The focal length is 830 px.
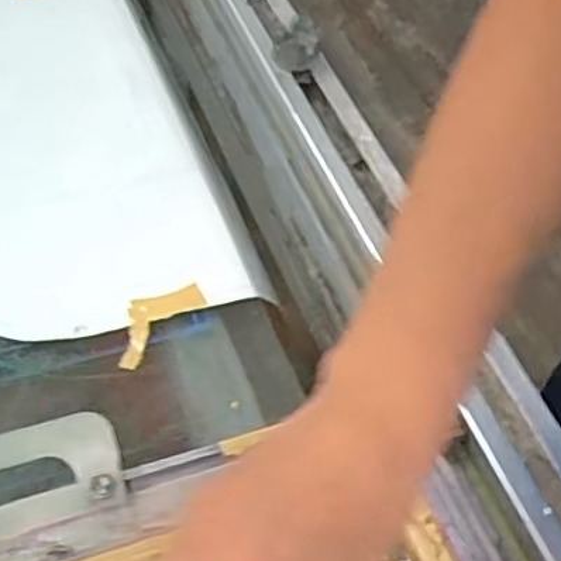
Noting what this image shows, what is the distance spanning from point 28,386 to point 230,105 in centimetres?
29.5

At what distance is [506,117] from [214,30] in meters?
0.43

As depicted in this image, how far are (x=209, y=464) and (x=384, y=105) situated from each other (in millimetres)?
1345

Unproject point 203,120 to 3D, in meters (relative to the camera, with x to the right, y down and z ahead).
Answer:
(-0.063, -0.130, 0.670)

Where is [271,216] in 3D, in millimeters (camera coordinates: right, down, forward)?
(-7, -47, 611)

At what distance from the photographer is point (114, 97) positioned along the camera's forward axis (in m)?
0.66

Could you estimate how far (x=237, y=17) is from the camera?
695 mm

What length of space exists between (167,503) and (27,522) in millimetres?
73

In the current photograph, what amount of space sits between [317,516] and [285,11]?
47.8cm

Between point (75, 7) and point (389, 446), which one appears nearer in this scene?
point (389, 446)

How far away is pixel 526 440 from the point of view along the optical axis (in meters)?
0.52

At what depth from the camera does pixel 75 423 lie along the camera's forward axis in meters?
0.43

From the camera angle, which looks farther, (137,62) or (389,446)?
(137,62)

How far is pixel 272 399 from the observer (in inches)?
20.50

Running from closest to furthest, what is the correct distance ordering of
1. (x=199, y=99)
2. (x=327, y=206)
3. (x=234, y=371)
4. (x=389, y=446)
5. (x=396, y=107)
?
(x=389, y=446)
(x=234, y=371)
(x=327, y=206)
(x=199, y=99)
(x=396, y=107)

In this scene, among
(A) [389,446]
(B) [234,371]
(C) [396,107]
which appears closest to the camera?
(A) [389,446]

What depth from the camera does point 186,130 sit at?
65.2 centimetres

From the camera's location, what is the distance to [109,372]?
0.51 metres

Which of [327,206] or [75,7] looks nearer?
[327,206]

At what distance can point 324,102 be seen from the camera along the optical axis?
66.1 centimetres

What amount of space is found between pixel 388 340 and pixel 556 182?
90 millimetres

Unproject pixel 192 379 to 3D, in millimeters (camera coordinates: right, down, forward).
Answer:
(-56, 63, 523)

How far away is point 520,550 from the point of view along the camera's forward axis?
0.48 meters
